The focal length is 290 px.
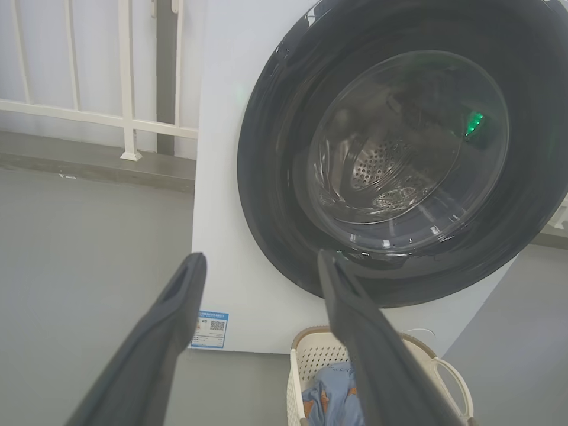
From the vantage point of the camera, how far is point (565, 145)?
0.408m

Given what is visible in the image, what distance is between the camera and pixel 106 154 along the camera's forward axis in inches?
49.31

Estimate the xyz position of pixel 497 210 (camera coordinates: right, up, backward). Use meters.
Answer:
(0.339, 0.003, -0.468)

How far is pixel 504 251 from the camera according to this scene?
47.8cm

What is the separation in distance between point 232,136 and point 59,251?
73.2 centimetres

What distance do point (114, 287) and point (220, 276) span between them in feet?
1.307

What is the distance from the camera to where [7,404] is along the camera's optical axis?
430 millimetres

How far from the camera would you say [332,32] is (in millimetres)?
332

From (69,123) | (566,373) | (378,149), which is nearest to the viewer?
(378,149)

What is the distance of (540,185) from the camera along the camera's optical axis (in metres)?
0.438

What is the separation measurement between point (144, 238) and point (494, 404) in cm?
104.1

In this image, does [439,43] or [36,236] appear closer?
[439,43]

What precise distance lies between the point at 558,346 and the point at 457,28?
1.040 meters

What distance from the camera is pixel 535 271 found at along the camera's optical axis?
4.166 feet

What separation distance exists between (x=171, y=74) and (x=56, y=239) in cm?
75.8

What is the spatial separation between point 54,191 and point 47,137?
15.74 inches

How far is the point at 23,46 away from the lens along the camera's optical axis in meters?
1.025

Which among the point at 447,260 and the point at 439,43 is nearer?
the point at 439,43

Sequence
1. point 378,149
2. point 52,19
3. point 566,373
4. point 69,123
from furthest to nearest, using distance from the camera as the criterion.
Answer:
point 69,123, point 52,19, point 566,373, point 378,149

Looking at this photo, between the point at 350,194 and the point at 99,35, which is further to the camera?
the point at 99,35

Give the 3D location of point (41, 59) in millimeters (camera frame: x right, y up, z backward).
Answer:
(-929, 592, -1059)

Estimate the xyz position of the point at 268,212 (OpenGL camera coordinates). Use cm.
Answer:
(-2.2, 0.1, -42.5)

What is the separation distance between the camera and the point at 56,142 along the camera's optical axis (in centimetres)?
126.6
